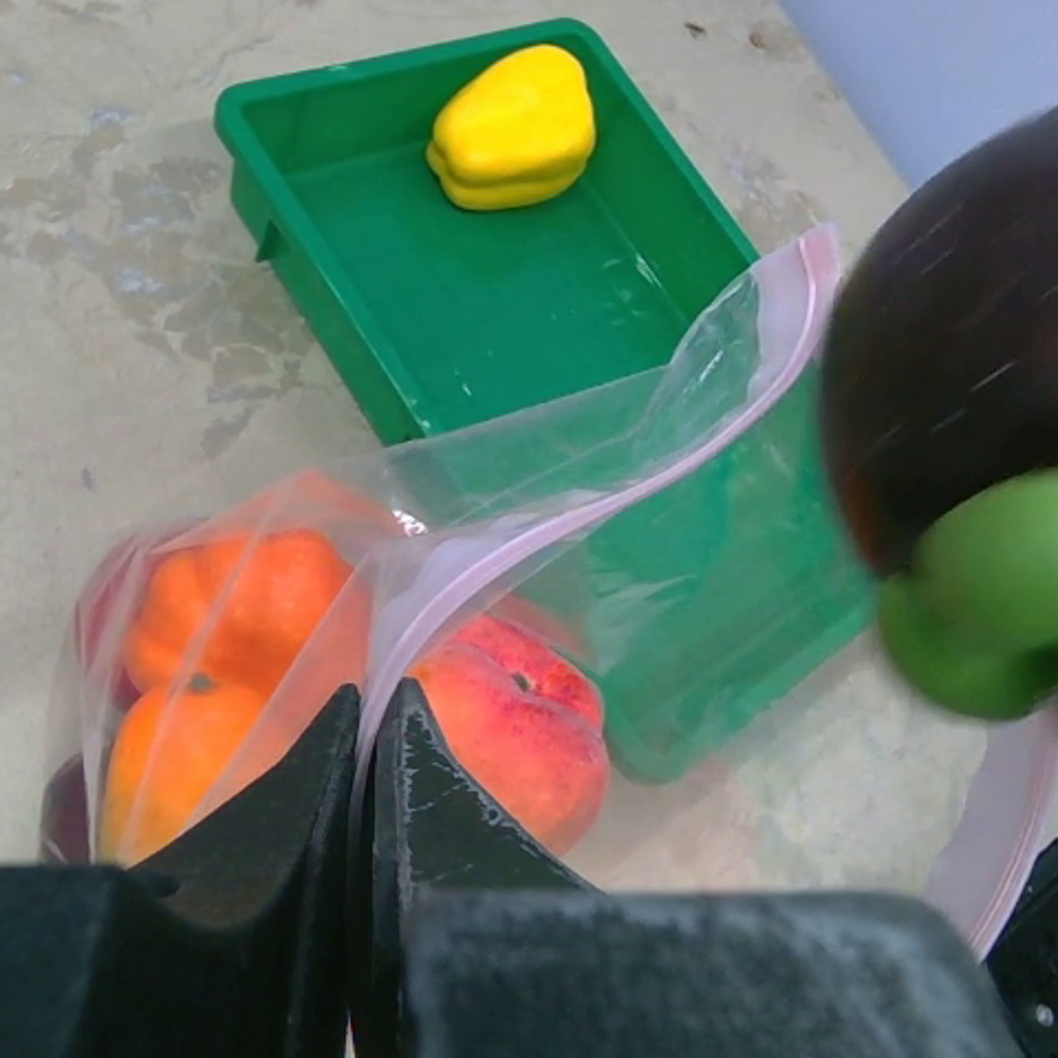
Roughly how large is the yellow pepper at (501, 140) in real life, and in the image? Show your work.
Actual span ≈ 9.3 cm
Edge pixels: (436, 173), (590, 96)
Span in the image = √((590 − 436)² + (173 − 96)²) = 172 px
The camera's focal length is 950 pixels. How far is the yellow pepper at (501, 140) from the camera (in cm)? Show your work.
Distance from the camera = focal length × actual span / span in the image = 950 × 9.3 / 172 = 51.4 cm
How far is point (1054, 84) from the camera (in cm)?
64.7
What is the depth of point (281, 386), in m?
0.462
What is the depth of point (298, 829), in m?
0.086
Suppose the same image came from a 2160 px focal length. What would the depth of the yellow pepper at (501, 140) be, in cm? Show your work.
Distance from the camera = focal length × actual span / span in the image = 2160 × 9.3 / 172 = 116.8 cm
